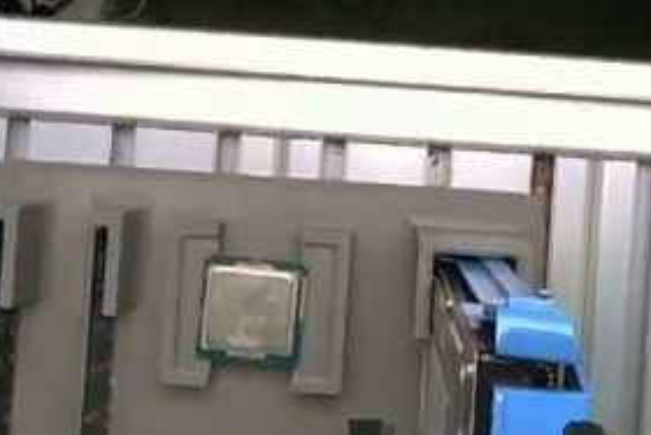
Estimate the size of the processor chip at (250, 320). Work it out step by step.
Actual size ≈ 3.6 cm
Endpoints: (246, 362), (256, 260)
Size in pixels = √((256 − 246)² + (362 − 260)²) = 102 px
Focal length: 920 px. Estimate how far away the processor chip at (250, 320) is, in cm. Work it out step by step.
Depth = focal length × actual size ÷ size in pixels = 920 × 3.6 ÷ 102 = 32.5 cm
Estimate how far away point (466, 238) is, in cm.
33.0
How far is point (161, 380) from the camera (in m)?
0.33
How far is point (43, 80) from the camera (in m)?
0.34
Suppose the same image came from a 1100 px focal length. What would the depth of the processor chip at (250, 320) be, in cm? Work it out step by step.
Depth = focal length × actual size ÷ size in pixels = 1100 × 3.6 ÷ 102 = 38.8 cm
